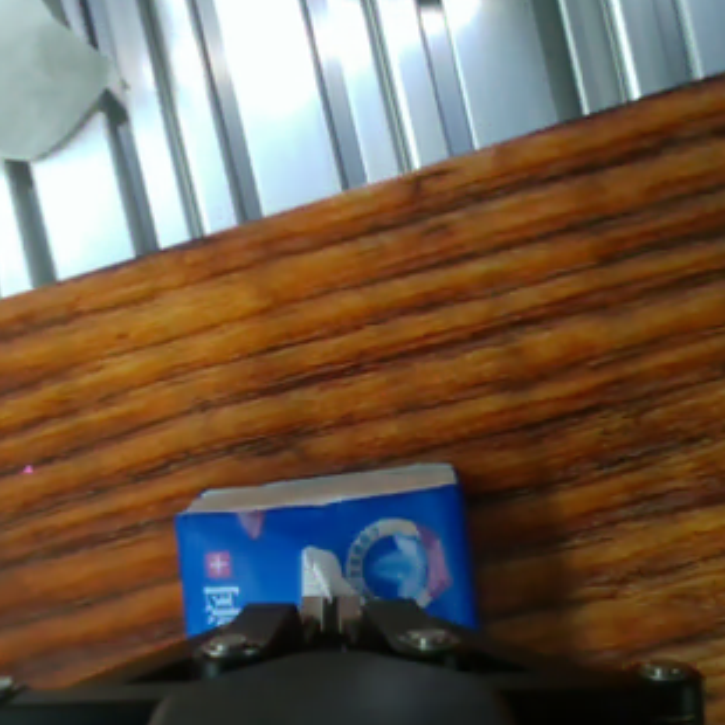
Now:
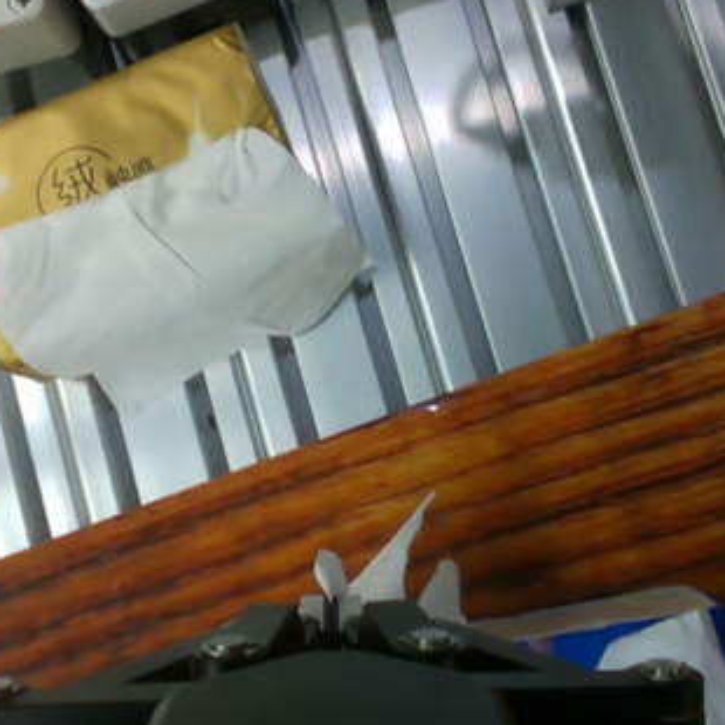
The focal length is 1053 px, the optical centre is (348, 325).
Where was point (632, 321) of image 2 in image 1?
[416, 165]
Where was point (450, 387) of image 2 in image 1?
[207, 230]
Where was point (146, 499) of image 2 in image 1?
out of view
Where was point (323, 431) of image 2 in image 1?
[62, 272]
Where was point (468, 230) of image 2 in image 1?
[239, 48]
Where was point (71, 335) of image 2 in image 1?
out of view
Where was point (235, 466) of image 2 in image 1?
out of view
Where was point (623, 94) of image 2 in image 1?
out of view
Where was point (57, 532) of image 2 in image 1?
out of view
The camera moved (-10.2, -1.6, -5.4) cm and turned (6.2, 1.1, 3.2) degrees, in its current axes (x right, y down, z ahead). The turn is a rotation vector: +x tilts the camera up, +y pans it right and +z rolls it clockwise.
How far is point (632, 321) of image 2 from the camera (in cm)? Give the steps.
In image 1: (416, 165)
Lens distortion: small
Without the rotation = (416, 165) rotated by (-6.2, -1.1, -3.2) degrees = (389, 277)
Shift in x = 389 − 632 = -243 px
Pixels from centre = 389 − 348 = 41 px
Depth = (focal length × move right − pixels from centre × move ahead) ÷ shift = (1053 × (-10.2) − 41 × (-5.4)) ÷ (-243) = (-10740.6 − (-221.4)) ÷ (-243) = -10519.2 ÷ (-243) = 43.3 cm
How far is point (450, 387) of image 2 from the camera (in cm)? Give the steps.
In image 1: (207, 230)
Lens distortion: small
Without the rotation = (207, 230) rotated by (-6.2, -1.1, -3.2) degrees = (185, 353)
Shift in x = 185 − 450 = -265 px
Pixels from centre = 185 − 348 = -163 px
Depth = (focal length × move right − pixels from centre × move ahead) ÷ shift = (1053 × (-10.2) − (-163) × (-5.4)) ÷ (-265) = (-10740.6 − 880.2) ÷ (-265) = -11620.8 ÷ (-265) = 43.9 cm
